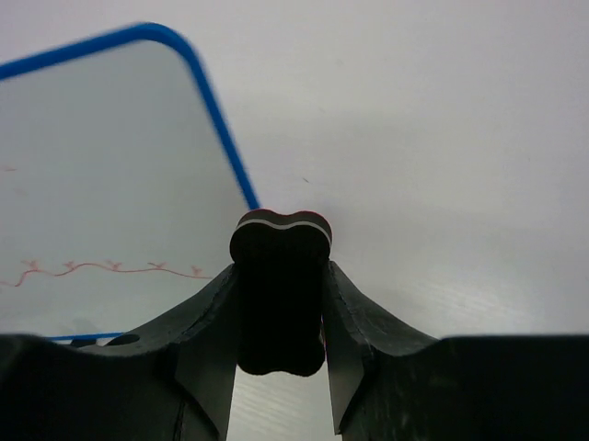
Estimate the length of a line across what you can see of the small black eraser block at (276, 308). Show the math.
Actual size ≈ 6.6 cm
Endpoints: (273, 371), (282, 214)
Size in the image = √((282 − 273)² + (371 − 214)²) = 157 px
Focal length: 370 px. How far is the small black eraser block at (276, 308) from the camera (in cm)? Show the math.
Depth = focal length × actual size ÷ size in the image = 370 × 6.6 ÷ 157 = 15.6 cm
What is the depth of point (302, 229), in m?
0.14
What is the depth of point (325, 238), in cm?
13.8
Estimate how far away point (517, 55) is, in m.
0.29
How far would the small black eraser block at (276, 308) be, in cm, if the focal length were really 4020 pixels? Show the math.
Depth = focal length × actual size ÷ size in the image = 4020 × 6.6 ÷ 157 = 169.0 cm
